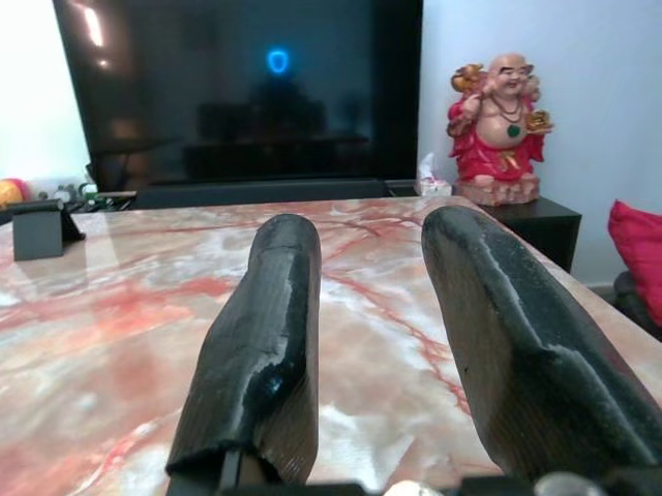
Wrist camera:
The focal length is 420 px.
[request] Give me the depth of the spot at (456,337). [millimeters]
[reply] 89 mm
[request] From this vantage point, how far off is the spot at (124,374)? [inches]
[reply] 12.8 in
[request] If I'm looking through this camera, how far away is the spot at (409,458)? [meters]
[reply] 0.238 m
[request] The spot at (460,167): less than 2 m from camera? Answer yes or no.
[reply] Yes
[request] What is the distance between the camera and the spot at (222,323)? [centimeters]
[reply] 6.6 cm
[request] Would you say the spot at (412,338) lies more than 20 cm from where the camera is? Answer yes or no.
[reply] Yes
